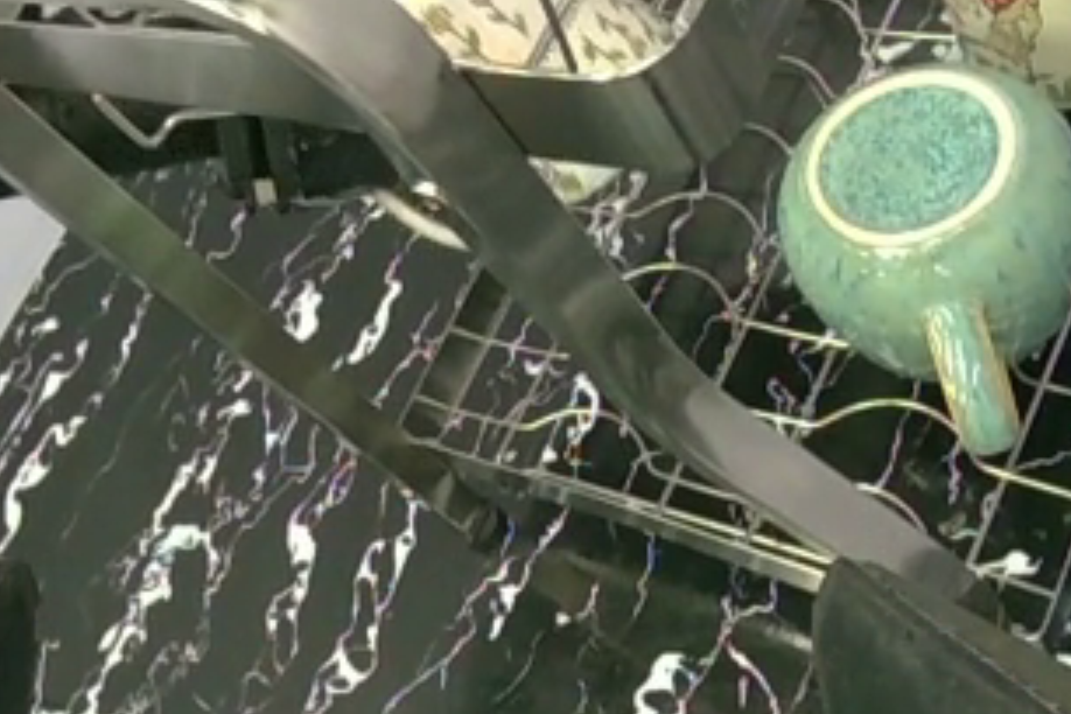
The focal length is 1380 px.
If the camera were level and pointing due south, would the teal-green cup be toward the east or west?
West.
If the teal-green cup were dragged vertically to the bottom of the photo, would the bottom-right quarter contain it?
Yes.
